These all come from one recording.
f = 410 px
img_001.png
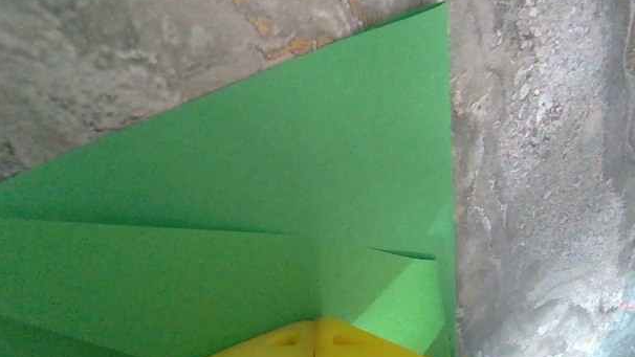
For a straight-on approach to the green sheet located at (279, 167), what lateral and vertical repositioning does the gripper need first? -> 0.6 centimeters to the left, then 4.5 centimeters up
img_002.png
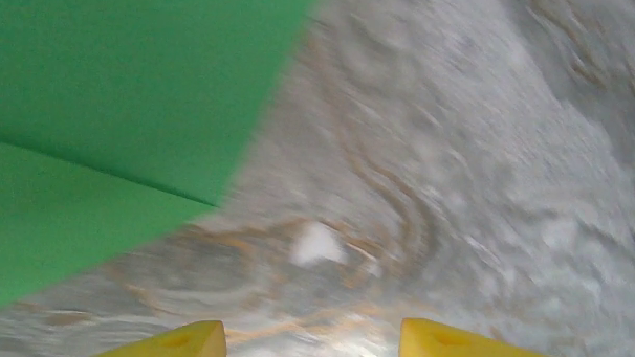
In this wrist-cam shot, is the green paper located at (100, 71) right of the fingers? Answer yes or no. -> No
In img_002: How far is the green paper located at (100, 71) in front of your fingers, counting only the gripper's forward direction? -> 6.9 centimeters
